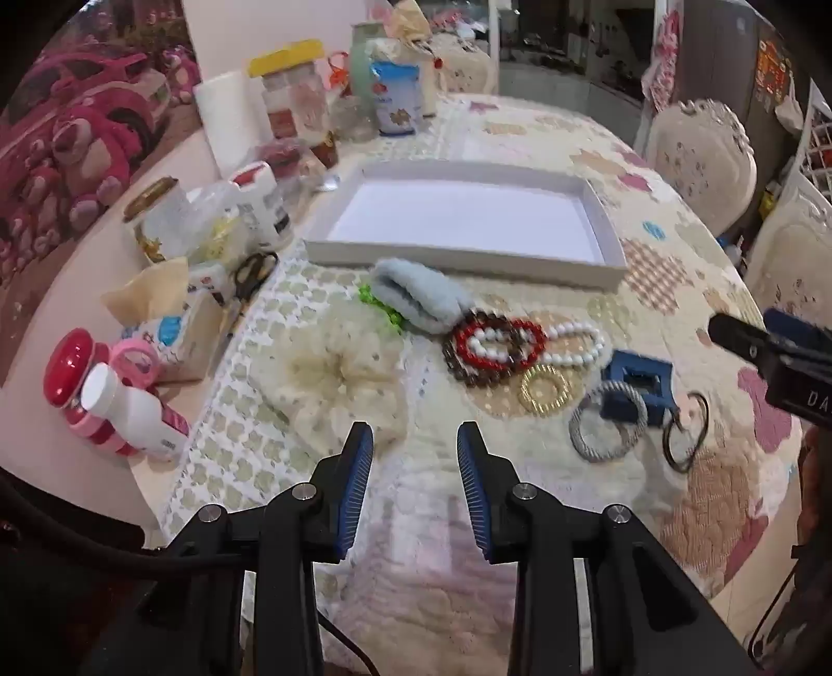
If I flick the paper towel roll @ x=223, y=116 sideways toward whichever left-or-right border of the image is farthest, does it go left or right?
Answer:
Right
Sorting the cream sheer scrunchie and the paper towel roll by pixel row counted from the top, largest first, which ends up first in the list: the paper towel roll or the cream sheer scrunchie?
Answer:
The cream sheer scrunchie
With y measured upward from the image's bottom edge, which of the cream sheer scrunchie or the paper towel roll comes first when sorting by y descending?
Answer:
The paper towel roll
